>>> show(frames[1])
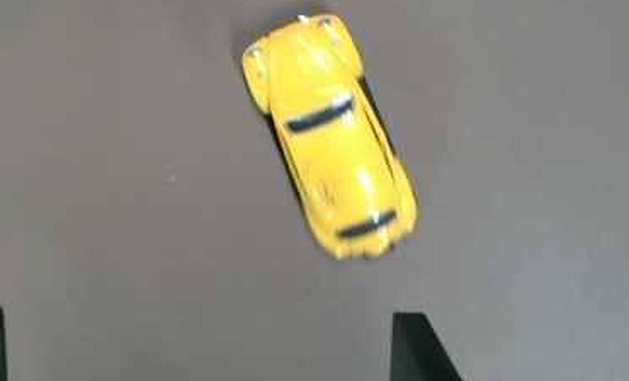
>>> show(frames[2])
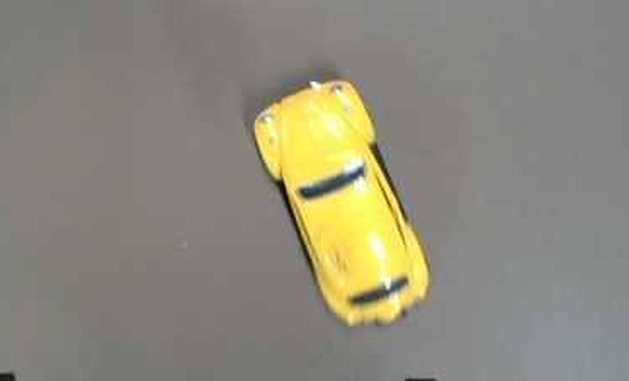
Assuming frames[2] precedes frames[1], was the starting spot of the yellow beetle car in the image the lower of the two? Yes
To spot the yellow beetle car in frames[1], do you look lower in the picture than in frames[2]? No
